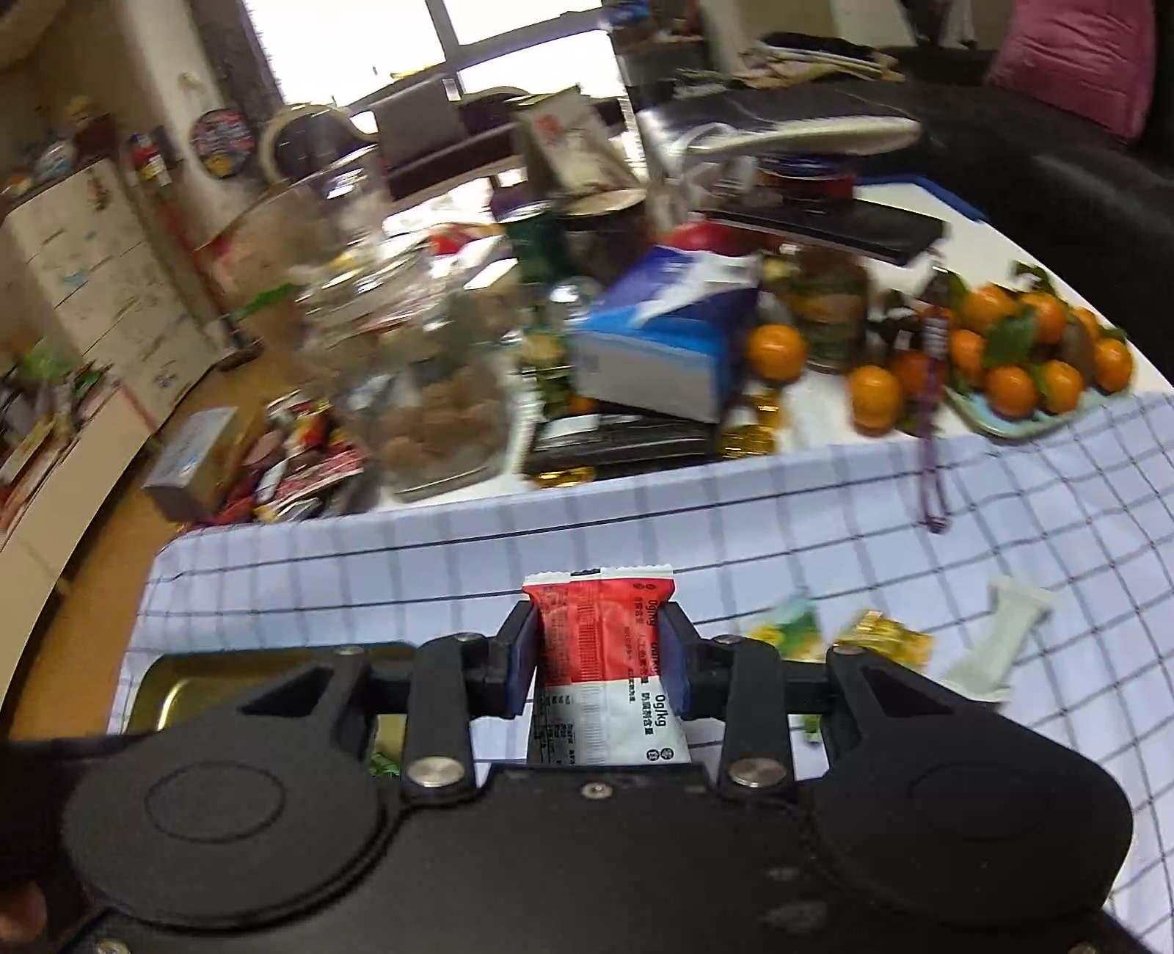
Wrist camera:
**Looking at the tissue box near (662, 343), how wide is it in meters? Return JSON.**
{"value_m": 0.111}

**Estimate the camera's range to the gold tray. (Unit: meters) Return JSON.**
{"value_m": 0.336}

